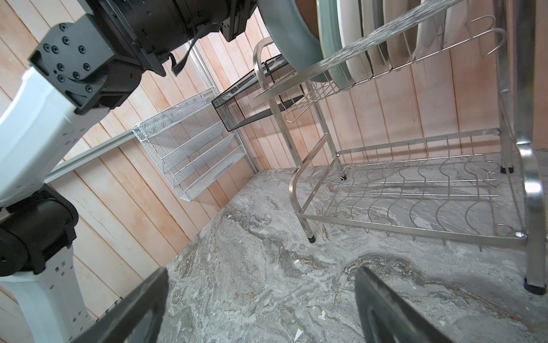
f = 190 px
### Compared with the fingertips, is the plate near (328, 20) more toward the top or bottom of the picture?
The plate near (328, 20) is closer to the top edge than the fingertips.

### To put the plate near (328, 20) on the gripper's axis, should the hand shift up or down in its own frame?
It's up.

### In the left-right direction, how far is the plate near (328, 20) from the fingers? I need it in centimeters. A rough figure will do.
Close to 8 cm right.

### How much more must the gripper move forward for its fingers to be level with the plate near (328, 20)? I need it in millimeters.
216 mm more.

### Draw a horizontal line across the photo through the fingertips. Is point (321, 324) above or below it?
In the photo, point (321, 324) is below the fingertips.

